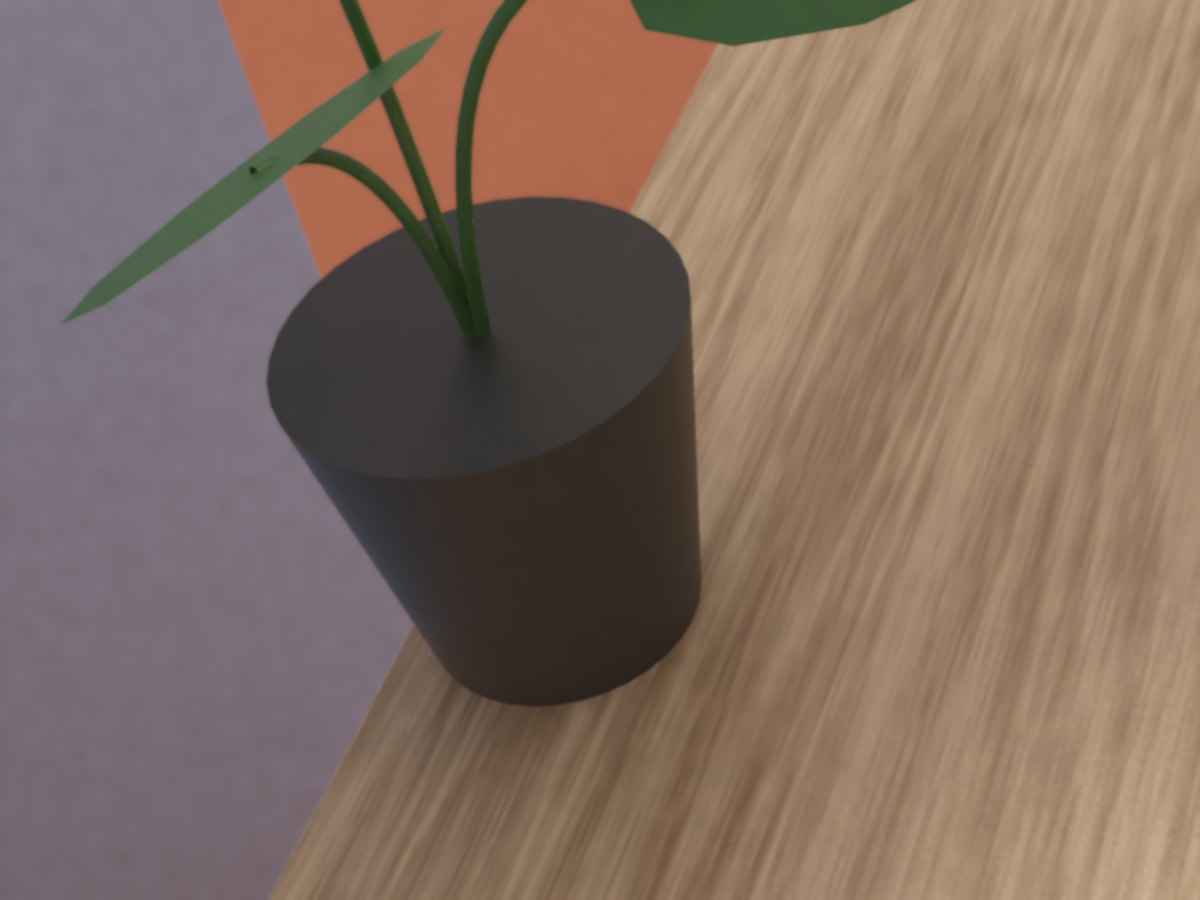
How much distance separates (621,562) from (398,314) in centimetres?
8.5

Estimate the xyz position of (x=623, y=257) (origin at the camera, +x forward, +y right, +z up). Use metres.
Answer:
(0.625, 0.006, 0.048)

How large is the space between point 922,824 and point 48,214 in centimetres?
47.2

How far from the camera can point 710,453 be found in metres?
0.711

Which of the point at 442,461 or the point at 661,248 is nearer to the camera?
the point at 442,461

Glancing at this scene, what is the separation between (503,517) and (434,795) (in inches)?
3.51

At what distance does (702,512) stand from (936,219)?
0.457 feet

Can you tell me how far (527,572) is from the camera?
0.606 metres

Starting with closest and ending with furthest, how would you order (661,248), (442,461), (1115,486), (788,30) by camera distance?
1. (788,30)
2. (442,461)
3. (661,248)
4. (1115,486)

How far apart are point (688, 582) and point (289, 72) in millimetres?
1832

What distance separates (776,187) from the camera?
0.801m

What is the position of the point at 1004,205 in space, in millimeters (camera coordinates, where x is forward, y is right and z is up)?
(767, 125, 76)

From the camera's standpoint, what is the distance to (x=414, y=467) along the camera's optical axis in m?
0.581

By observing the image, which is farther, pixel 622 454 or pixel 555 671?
pixel 555 671

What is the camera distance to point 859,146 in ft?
2.649

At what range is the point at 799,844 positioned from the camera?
59.8cm

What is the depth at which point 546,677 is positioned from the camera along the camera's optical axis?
0.640m

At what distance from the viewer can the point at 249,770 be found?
3.584 feet

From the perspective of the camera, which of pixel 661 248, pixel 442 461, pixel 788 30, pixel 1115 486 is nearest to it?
pixel 788 30

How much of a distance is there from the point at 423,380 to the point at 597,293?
4.9cm

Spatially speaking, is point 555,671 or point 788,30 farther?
point 555,671

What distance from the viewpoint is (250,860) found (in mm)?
1099

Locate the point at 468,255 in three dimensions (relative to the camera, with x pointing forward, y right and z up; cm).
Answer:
(59.4, -3.1, 4.7)
